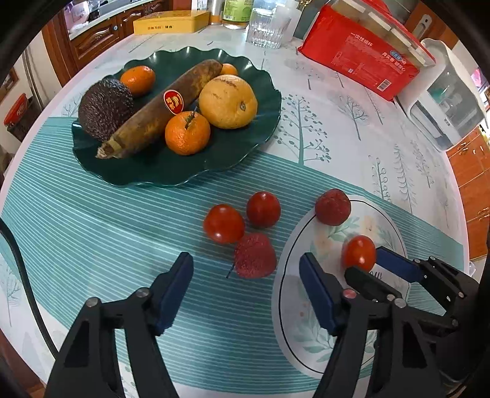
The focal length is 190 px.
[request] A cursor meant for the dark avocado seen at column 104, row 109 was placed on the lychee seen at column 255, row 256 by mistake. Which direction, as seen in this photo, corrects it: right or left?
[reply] left
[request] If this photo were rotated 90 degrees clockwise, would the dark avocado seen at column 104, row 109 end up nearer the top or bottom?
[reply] top
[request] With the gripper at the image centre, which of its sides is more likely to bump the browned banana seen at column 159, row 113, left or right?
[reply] left
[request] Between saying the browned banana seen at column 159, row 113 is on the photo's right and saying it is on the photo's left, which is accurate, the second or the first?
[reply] the second
